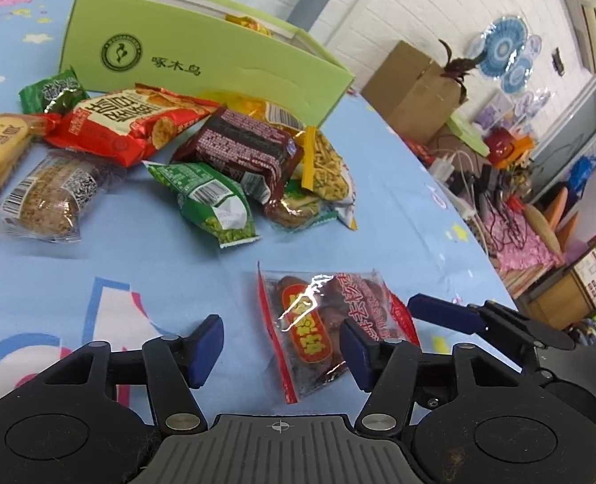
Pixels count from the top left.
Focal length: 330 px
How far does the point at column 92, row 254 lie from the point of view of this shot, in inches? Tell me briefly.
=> The point at column 92, row 254 sits about 5.9 inches away.
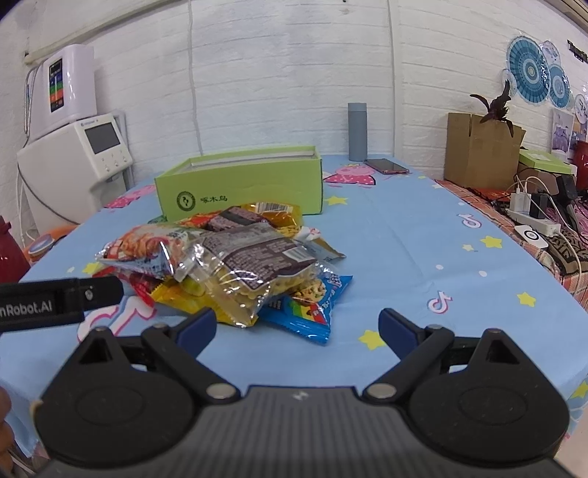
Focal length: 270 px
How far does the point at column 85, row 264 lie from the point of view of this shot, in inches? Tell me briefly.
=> The point at column 85, row 264 sits about 13.4 inches away.
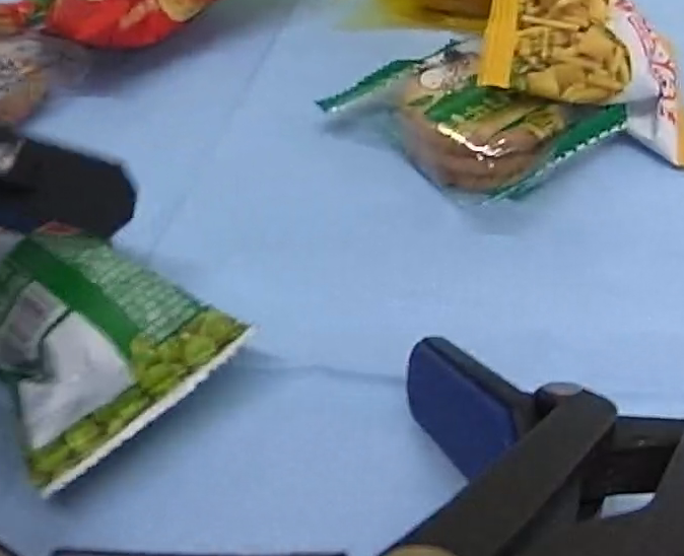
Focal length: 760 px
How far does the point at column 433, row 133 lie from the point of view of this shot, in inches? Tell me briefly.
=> The point at column 433, row 133 sits about 8.3 inches away.
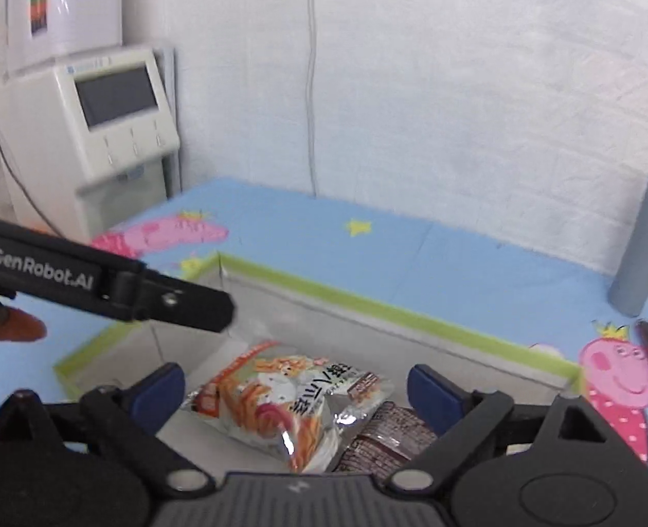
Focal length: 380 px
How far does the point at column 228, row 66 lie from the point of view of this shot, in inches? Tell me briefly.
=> The point at column 228, row 66 sits about 23.4 inches away.
